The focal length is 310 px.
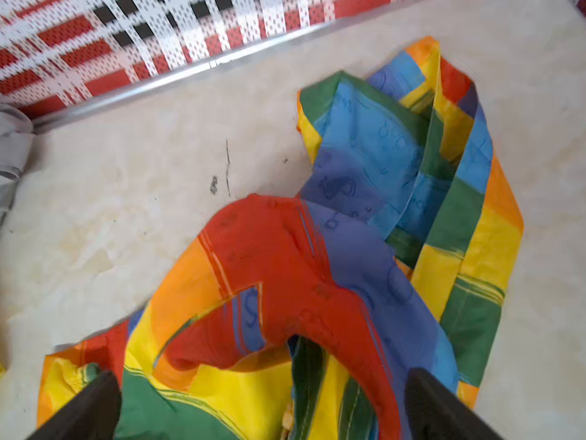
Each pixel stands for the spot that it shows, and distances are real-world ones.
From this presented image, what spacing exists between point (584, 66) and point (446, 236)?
21.3cm

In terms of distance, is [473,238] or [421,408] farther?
[473,238]

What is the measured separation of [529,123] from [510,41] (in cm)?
8.9

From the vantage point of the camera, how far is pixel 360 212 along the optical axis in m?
0.27

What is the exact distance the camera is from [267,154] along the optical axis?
1.039 feet

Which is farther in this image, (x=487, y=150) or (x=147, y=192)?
(x=147, y=192)

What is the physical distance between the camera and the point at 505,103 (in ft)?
0.96

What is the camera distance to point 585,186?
0.26m

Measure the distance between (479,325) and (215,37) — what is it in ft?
1.33

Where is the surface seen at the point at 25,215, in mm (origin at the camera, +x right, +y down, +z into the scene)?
(-325, -5, 343)

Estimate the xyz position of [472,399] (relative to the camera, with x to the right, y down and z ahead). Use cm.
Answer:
(10.4, 9.8, 19.3)

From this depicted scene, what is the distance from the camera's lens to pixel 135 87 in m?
0.41

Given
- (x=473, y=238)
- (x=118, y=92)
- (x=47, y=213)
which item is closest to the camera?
(x=473, y=238)

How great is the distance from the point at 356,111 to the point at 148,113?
253mm

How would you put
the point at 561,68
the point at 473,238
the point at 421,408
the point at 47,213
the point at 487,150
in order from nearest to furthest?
the point at 421,408 < the point at 473,238 < the point at 487,150 < the point at 561,68 < the point at 47,213

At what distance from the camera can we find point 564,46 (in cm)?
30.3

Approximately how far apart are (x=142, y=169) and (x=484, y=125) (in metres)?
0.33

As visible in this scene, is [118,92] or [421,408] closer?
[421,408]

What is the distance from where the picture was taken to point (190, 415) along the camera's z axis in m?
0.19

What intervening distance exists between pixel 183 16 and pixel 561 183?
41.9 centimetres

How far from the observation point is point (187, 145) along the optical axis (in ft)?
1.11

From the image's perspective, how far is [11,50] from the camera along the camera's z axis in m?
0.35

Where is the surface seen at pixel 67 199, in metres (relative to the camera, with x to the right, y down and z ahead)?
(-0.268, -0.023, 0.341)
